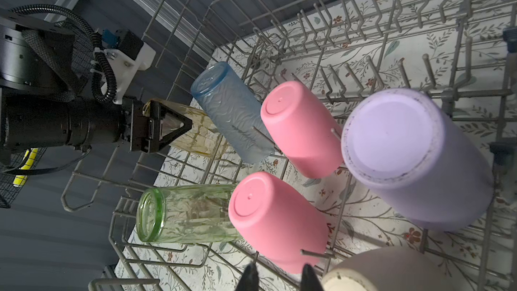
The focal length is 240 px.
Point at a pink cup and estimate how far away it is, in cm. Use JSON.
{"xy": [273, 217], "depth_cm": 22.2}
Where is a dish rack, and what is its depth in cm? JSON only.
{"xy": [462, 5], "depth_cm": 32.5}
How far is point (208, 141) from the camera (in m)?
0.49
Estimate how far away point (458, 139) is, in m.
0.14
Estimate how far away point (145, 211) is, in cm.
29.5
